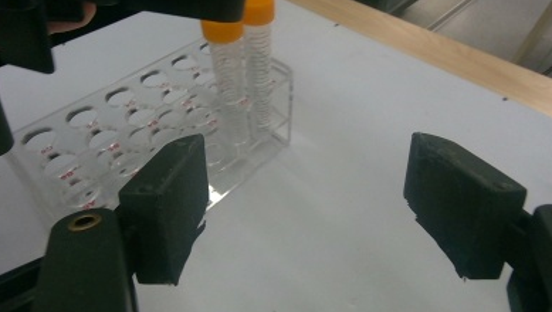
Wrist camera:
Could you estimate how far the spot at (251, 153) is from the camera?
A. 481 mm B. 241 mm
B
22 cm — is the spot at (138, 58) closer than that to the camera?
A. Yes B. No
B
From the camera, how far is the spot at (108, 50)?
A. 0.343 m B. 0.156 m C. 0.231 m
A
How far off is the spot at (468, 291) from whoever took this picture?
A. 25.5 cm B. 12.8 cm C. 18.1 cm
C
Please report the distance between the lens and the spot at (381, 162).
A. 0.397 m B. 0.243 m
B
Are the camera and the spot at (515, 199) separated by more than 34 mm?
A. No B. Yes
B
